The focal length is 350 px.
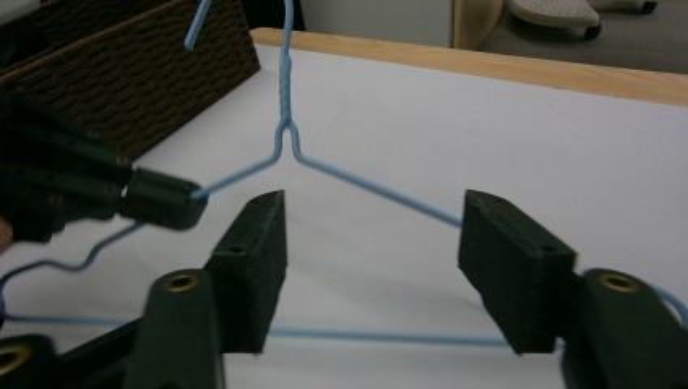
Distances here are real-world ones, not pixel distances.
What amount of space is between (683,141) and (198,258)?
392 mm

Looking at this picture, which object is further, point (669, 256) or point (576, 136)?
point (576, 136)

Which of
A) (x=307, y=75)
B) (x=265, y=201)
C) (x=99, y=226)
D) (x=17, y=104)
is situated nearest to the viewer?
(x=265, y=201)

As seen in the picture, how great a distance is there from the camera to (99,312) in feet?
0.85

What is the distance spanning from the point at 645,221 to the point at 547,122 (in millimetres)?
120

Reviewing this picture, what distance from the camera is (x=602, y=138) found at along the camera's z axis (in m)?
0.29

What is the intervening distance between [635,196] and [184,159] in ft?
1.32

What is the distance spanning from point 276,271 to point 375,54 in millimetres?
479

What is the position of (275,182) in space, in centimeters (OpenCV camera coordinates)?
(-6.3, -1.1, 32.7)

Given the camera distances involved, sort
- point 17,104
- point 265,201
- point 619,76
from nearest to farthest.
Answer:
point 265,201 < point 17,104 < point 619,76

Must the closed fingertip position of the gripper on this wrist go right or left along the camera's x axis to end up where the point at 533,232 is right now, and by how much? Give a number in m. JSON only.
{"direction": "right", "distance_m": 0.032}

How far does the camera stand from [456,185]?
0.934 feet

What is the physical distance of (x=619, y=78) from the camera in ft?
1.20

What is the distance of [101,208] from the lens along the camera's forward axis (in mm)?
167

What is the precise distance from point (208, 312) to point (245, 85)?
0.46 metres

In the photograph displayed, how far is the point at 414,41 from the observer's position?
4.856 ft

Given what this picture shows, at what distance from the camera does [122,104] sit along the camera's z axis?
363 millimetres

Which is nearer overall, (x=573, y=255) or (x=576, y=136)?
(x=573, y=255)

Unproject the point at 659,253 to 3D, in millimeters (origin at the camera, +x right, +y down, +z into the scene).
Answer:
(196, 37, 217)

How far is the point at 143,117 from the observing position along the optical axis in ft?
1.26

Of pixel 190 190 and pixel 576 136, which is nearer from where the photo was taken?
pixel 190 190

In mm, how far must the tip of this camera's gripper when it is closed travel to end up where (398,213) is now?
167

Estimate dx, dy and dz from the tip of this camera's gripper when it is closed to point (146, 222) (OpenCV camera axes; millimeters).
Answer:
(-112, 8, 71)

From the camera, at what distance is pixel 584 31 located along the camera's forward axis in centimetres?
150.9

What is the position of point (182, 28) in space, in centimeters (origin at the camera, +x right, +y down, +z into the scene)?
(-17.9, -18.5, 39.0)

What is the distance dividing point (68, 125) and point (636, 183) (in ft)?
1.20

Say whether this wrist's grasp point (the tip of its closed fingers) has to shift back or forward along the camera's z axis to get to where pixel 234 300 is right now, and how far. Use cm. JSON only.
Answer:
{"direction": "back", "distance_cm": 4.3}
